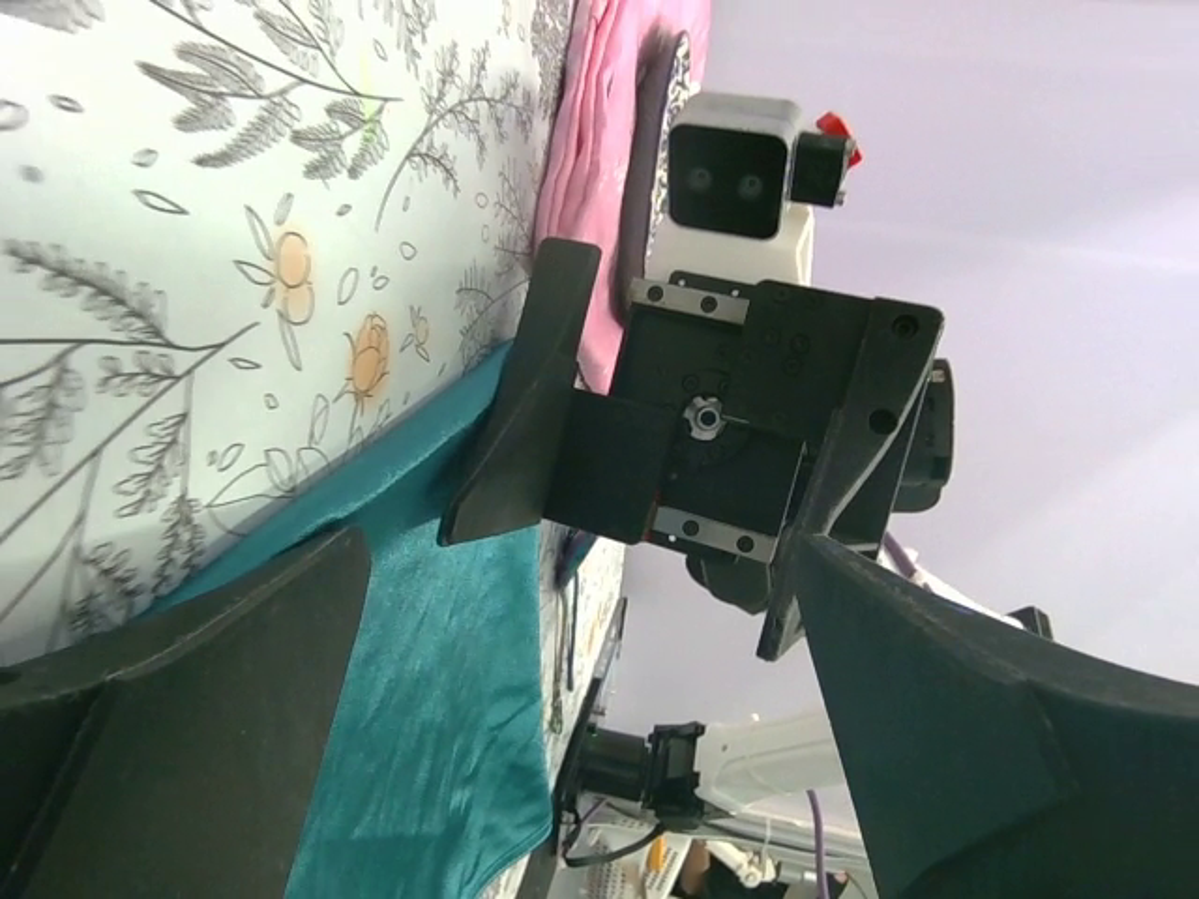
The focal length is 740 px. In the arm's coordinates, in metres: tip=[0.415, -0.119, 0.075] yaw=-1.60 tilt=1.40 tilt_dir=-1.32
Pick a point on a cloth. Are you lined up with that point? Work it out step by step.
Cloth: pixel (431, 796)
Where the gripper would land if it went straight down: (361, 517)
Offset right in the image ≈ 0.021 m
Offset up in the image ≈ -0.145 m
Image right, in the arm's axes = (cos(yaw), sin(yaw)) = (cos(-1.60), sin(-1.60)) = (-0.029, -1.000)
Image up, in the arm's axes = (-sin(yaw), cos(yaw)) = (1.000, -0.029)
Move = offset right * image right + offset up * image up = 0.021 * (-0.029, -1.000) + (-0.145) * (1.000, -0.029) = (-0.146, -0.017) m
New position = tip + move = (0.415, -0.119) + (-0.146, -0.017) = (0.269, -0.136) m
Length of the move = sqrt((-0.146)^2 + (-0.017)^2) = 0.147 m
Lined up (within 0.02 m)? 0.147 >= 0.02, so no
